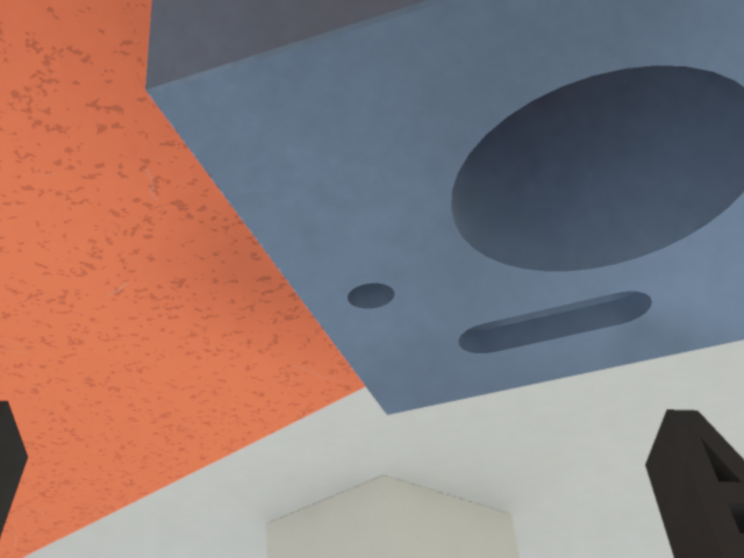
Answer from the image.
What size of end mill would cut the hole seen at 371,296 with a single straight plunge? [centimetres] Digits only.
0.8
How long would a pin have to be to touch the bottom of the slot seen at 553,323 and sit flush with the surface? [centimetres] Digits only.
0.5
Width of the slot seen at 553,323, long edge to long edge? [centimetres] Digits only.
1.2
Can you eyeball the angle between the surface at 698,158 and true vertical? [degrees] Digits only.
0
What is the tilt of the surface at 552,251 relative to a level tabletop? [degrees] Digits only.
90
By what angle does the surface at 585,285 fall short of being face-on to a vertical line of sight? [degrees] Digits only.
0
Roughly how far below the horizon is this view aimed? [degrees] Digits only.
33
